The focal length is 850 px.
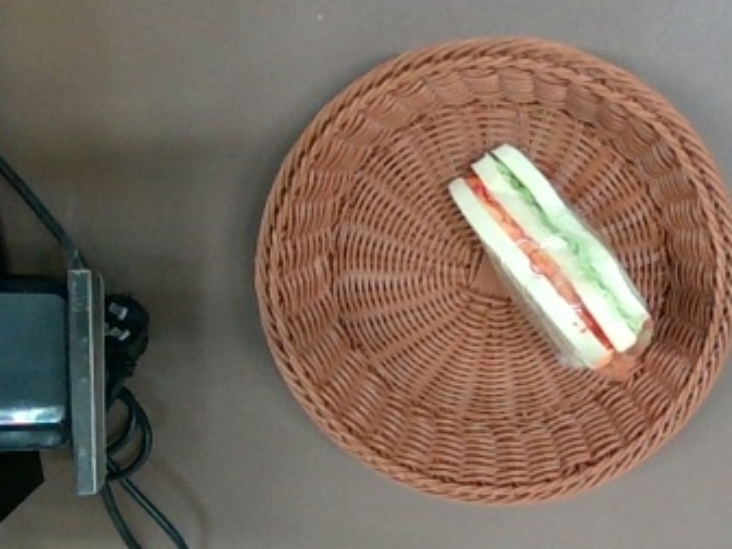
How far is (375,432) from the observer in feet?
1.84

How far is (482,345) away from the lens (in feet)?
1.83

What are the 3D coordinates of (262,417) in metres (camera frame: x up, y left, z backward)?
(-0.104, 0.073, -0.617)

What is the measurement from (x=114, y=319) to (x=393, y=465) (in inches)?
8.13

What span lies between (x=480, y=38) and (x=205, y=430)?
0.34 meters

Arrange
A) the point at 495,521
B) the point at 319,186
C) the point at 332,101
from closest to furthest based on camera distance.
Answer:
the point at 332,101
the point at 319,186
the point at 495,521

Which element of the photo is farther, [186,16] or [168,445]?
[168,445]

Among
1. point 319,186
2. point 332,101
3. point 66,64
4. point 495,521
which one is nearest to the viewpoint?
point 332,101

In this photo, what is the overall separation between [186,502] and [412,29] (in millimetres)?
381

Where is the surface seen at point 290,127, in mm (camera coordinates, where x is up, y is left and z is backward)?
(92, 46, -554)

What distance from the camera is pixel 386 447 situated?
55.8cm

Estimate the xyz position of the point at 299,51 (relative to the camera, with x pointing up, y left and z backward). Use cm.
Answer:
(13.6, 3.9, -54.1)

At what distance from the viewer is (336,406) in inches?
21.78

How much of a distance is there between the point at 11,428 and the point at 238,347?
0.496 feet

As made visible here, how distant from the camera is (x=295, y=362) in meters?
0.54

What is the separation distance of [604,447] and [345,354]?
18.2 centimetres

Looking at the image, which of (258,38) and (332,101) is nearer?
(332,101)

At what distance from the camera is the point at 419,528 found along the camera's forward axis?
2.039ft

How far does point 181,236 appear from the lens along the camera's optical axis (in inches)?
23.14

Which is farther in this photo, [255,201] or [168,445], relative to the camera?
[168,445]

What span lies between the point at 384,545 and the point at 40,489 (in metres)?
0.27

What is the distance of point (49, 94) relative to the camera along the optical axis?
57.7cm

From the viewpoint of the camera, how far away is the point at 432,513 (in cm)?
61.6
